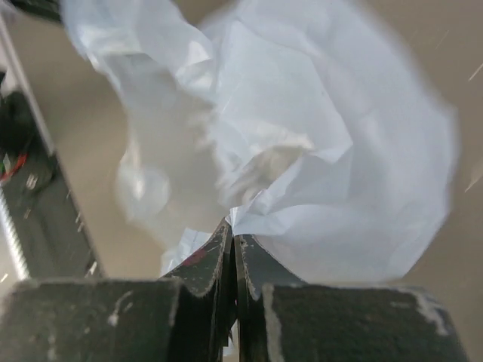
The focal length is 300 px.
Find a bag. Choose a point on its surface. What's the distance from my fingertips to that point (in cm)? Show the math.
Where the fingertips would meet: at (234, 223), depth ≈ 14.9 cm
Bag: at (327, 133), depth ≈ 37.1 cm
Forward = object depth - fingertip depth = 37.1 - 14.9 = 22.2 cm
Right of the fingertips ≈ 11.2 cm
Down from the fingertips ≈ -8.3 cm
Total distance = √(forward² + right² + down²) = √(22.2² + 11.2² + (-8.3)²) = 26.2 cm
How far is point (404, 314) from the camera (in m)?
0.031
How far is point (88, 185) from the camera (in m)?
0.466
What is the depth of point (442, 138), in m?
0.366
